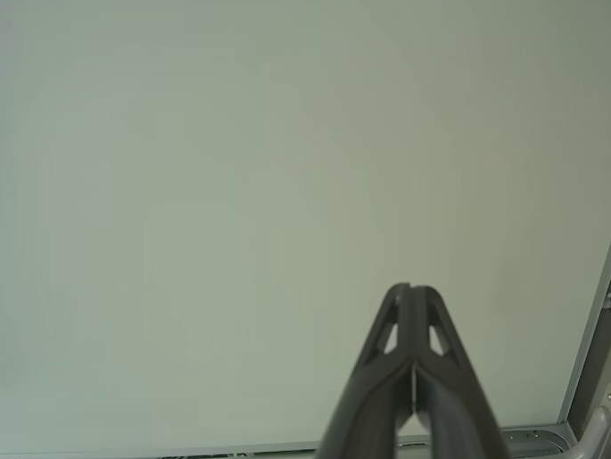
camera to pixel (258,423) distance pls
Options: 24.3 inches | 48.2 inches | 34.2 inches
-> 34.2 inches
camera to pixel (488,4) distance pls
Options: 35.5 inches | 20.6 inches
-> 20.6 inches
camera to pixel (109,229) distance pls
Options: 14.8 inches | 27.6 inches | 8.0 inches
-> 27.6 inches
